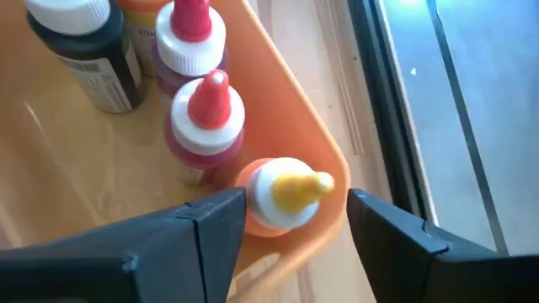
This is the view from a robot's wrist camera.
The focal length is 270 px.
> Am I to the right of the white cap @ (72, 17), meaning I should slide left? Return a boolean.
True
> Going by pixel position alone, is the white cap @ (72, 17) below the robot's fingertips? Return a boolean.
False.
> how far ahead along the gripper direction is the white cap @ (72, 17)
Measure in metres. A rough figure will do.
Approximately 0.02 metres.
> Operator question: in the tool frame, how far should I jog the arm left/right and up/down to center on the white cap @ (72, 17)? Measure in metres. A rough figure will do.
Left by 0.09 metres and up by 0.07 metres.
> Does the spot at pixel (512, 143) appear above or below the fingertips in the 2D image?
Above.
